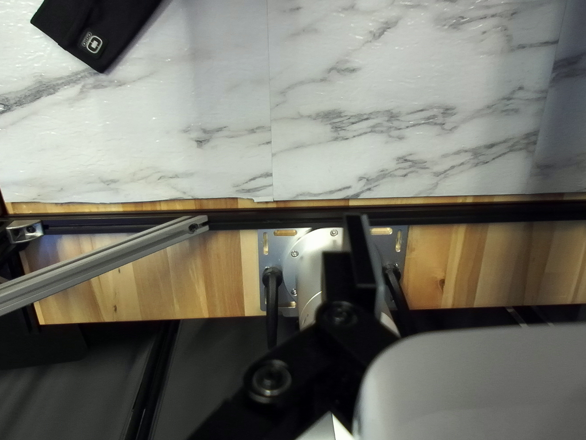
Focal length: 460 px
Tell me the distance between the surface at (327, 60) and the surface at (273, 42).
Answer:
approximately 59 millimetres
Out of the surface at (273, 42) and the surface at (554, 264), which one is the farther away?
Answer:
the surface at (554, 264)
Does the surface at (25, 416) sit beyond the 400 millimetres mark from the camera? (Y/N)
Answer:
Y
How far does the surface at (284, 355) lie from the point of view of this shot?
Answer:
approximately 101 millimetres
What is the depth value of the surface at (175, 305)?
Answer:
approximately 604 millimetres
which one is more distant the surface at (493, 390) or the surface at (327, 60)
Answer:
the surface at (327, 60)
